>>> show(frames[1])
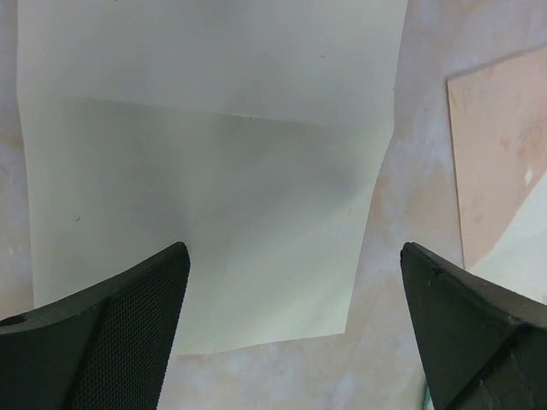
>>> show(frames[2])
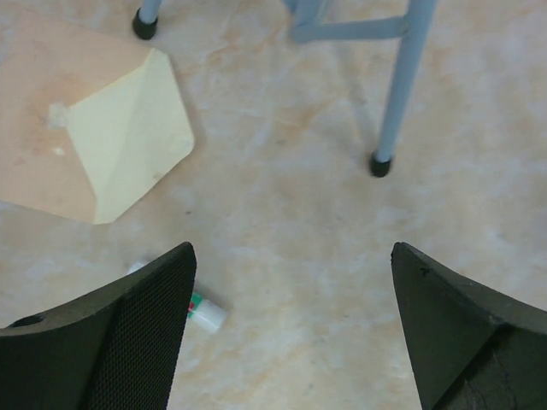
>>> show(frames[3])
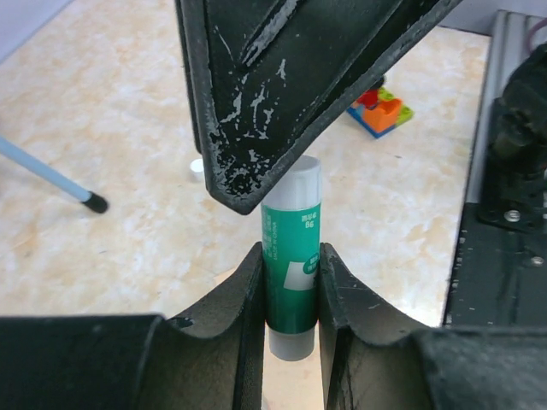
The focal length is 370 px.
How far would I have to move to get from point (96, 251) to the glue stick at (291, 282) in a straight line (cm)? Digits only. 36.0
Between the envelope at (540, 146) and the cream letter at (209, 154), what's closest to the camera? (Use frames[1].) cream letter
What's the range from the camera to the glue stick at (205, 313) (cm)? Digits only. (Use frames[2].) 28.7
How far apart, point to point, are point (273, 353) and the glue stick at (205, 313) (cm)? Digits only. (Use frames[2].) 6.8
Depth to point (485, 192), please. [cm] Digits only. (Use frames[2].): 33.8
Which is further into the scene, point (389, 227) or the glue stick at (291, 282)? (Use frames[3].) point (389, 227)
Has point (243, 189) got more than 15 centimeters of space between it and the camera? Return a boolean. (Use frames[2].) True
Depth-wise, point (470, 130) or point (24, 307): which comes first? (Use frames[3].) point (24, 307)
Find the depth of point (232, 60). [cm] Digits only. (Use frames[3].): 8.0
